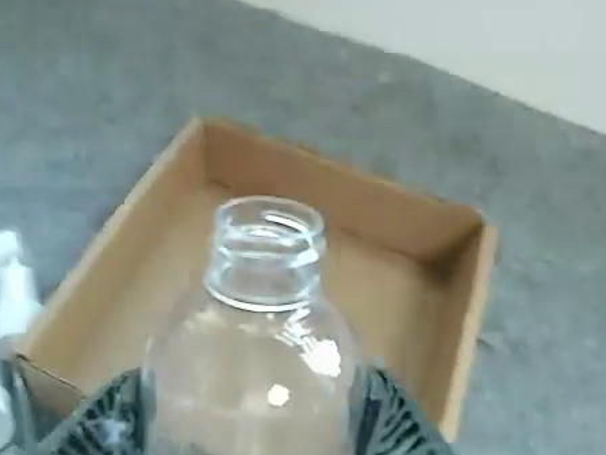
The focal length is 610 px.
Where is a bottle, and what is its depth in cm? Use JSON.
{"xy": [252, 360], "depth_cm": 10.3}
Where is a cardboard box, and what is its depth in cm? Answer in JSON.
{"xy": [409, 255], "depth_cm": 31.3}
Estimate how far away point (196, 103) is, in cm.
37.0
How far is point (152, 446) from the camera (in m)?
0.107
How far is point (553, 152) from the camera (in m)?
0.389
